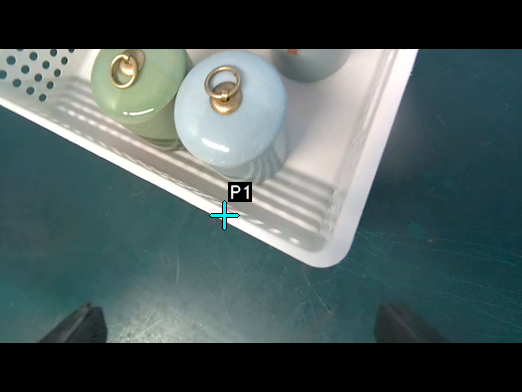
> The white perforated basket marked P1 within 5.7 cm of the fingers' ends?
No
